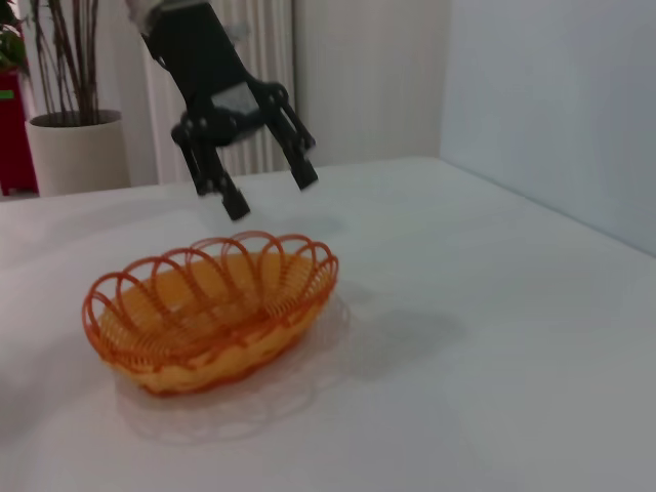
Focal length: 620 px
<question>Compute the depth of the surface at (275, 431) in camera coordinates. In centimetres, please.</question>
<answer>35.5 cm</answer>
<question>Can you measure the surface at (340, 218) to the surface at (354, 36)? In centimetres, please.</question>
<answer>88.3 cm</answer>
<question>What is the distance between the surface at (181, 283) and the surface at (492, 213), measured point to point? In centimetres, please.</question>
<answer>35.5 cm</answer>
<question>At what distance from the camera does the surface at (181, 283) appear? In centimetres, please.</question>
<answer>47.8 cm</answer>
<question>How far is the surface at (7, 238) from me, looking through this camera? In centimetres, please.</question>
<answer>61.9 cm</answer>
